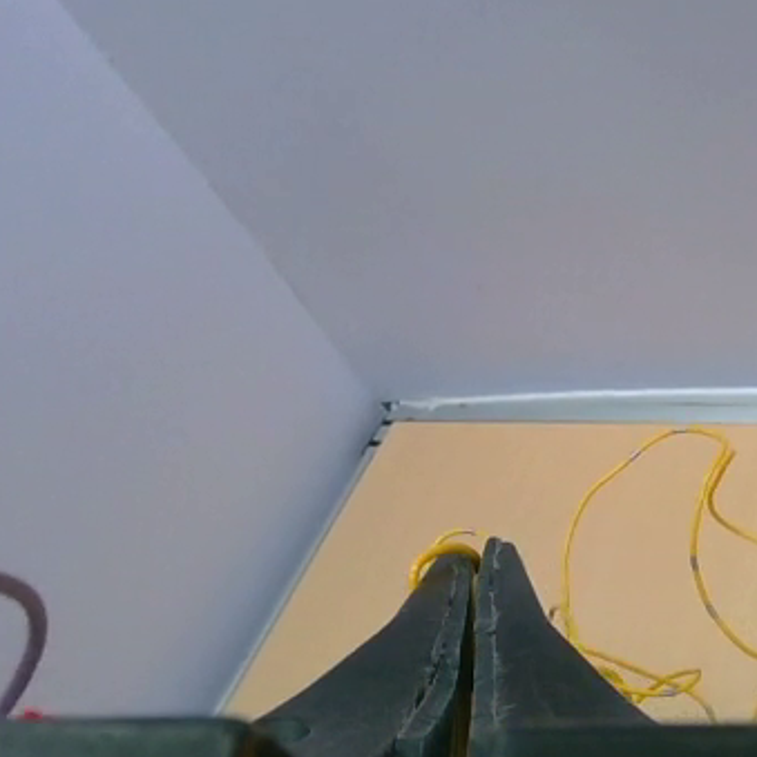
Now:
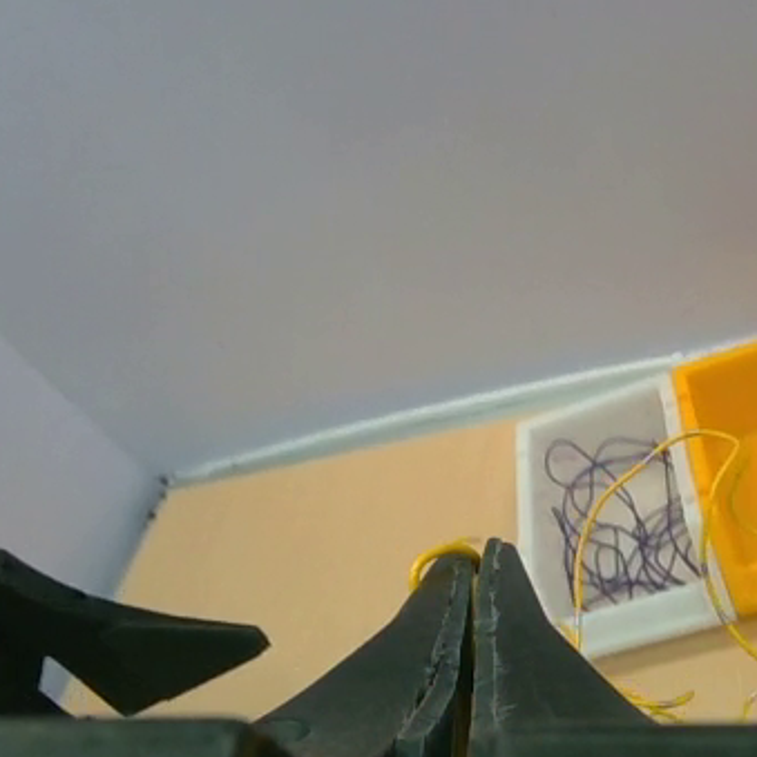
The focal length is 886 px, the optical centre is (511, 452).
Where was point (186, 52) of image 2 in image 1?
out of view
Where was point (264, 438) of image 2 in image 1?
[498, 385]
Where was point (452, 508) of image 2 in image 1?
[712, 518]
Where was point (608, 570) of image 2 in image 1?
out of view
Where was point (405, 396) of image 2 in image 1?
[666, 372]
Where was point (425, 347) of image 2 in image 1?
[705, 327]
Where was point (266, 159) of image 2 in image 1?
[581, 100]
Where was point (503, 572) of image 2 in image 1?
on the gripper
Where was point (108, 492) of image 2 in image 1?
[332, 412]
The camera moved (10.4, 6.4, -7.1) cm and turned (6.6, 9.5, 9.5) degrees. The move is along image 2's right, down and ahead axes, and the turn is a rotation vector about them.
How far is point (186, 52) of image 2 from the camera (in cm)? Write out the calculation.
Same point in image 1: out of view, so can't triangulate
Estimated depth ≈ 63.2 cm
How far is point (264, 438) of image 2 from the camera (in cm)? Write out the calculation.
Same point in image 1: (498, 385)
Lens distortion: small
Corrected for the turn = (498, 385) rotated by (-6.6, -9.5, -9.5) degrees = (347, 502)
Parallax in x = 347 − 264 = 83 px
Pixels from centre = 347 − 511 = -164 px
Depth = (focal length × move right − pixels from centre × move ahead) / parallax = (886 × 10.4 − (-164) × (-7.1)) / 83 = (9214.4 − 1164.4) / 83 = 8050 / 83 = 97.0 cm
